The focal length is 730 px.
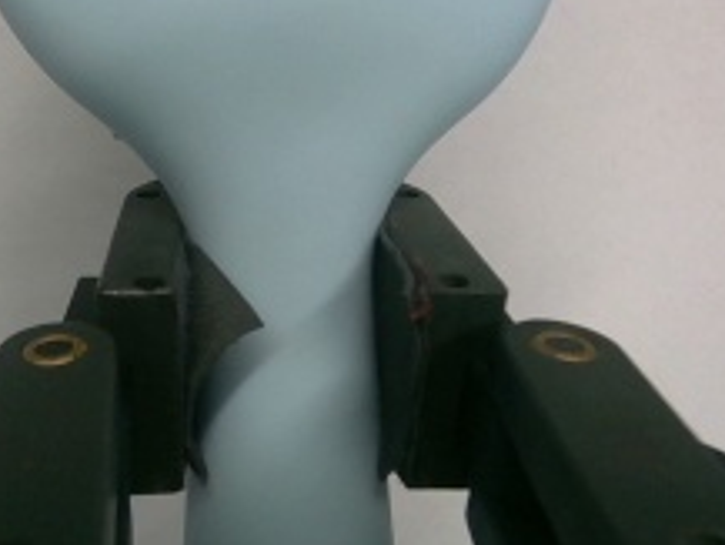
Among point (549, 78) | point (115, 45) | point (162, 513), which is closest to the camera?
point (115, 45)

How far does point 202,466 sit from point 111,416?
2.5cm

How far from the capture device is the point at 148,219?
94mm

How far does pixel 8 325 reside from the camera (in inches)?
5.28

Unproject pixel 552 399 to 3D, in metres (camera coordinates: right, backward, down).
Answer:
(0.017, -0.072, 0.012)

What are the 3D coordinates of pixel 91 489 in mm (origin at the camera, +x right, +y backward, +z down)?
(-21, -54, 17)

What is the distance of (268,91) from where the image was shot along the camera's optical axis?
0.078 metres

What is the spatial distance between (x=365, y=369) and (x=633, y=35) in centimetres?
13.6

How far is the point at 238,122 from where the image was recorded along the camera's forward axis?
8.0 centimetres

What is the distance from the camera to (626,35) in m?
0.190

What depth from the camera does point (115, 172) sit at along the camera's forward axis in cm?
14.9

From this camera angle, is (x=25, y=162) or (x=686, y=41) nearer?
(x=25, y=162)

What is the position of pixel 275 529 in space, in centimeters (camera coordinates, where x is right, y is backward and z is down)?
(-1.0, -8.2, 2.9)

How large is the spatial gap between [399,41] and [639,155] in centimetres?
11.8

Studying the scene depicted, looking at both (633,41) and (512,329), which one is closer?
(512,329)

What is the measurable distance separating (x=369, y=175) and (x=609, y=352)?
3.3 cm

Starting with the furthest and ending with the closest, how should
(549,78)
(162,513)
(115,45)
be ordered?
(549,78)
(162,513)
(115,45)

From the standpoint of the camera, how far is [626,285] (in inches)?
6.67

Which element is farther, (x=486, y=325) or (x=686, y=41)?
(x=686, y=41)

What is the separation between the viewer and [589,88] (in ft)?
0.601

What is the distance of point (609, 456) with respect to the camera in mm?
65

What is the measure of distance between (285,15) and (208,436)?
0.049 metres

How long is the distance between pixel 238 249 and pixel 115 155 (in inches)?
2.94
